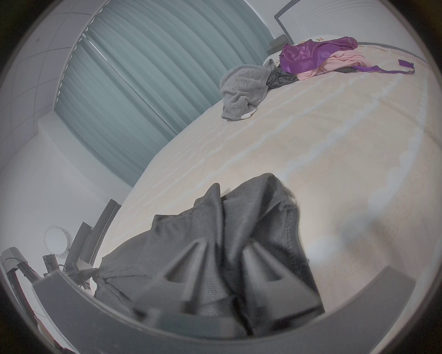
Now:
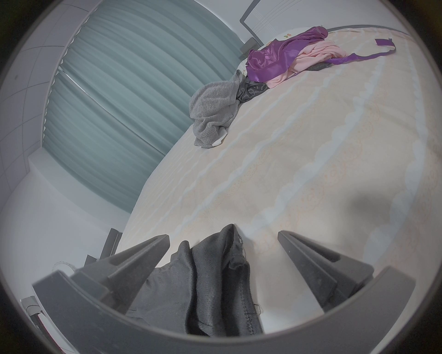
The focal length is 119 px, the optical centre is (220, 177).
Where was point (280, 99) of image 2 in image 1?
[310, 88]
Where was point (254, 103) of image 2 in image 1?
[284, 89]
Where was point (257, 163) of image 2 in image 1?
[291, 127]
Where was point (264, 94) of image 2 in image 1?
[293, 84]
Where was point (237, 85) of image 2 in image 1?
[269, 72]
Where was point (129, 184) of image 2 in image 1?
[136, 158]
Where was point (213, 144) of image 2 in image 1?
[242, 116]
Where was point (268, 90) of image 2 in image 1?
[297, 81]
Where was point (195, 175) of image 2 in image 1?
[221, 140]
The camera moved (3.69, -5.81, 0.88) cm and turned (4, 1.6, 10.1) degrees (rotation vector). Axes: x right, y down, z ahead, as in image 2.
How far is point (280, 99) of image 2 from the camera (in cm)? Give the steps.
Match in image 1: (310, 88)
Lens distortion: too large to triangulate
Depth by eye ≈ 18.9 cm
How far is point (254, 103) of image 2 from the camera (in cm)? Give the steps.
Match in image 1: (284, 89)
Lens distortion: too large to triangulate
Depth by eye ≈ 26.9 cm
